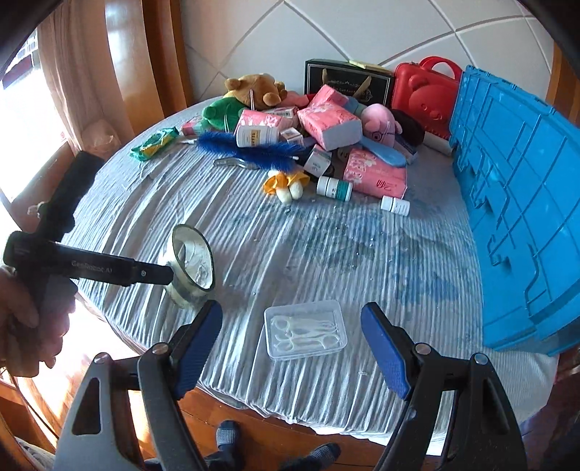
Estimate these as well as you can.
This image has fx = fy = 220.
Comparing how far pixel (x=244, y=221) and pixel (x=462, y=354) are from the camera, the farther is pixel (x=244, y=221).
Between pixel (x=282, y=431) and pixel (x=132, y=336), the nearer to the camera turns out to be pixel (x=132, y=336).
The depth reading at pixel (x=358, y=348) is 24 cm.
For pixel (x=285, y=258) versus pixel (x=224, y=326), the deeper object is pixel (x=285, y=258).
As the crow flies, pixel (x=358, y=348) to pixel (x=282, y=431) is 82 cm.
